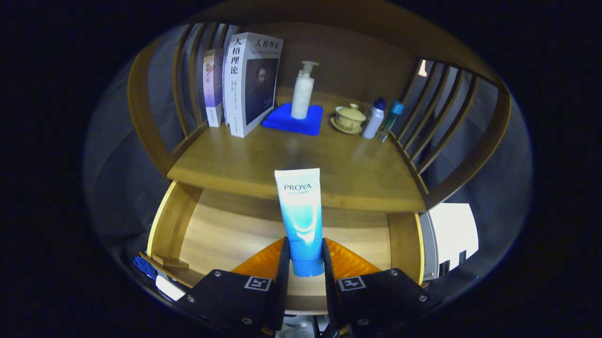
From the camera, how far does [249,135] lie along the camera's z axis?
31.5 cm

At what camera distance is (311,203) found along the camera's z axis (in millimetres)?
119

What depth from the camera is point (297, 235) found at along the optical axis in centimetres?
12.0

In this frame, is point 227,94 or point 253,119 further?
point 253,119

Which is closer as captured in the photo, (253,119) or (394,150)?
(253,119)

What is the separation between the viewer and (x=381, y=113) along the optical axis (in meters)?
0.315

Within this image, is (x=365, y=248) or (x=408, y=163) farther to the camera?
(x=408, y=163)

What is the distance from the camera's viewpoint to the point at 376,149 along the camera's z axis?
0.363 meters

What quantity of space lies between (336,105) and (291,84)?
15.9 cm

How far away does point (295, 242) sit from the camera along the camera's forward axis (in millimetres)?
121

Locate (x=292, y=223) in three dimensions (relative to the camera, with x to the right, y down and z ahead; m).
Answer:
(-0.011, 0.046, 0.120)

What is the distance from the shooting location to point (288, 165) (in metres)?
0.274

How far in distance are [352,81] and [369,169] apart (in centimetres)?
30.1

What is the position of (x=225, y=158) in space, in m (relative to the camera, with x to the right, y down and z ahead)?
(-0.150, -0.036, 0.260)

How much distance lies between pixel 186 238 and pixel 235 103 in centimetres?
34.1

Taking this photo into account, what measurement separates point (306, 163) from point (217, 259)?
294mm

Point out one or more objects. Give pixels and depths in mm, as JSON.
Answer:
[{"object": "open drawer", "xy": [221, 230], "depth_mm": 272}, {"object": "countertop", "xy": [263, 159], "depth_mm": 274}, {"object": "blue tube", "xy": [301, 220], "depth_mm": 119}]

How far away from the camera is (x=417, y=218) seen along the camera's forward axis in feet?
0.822
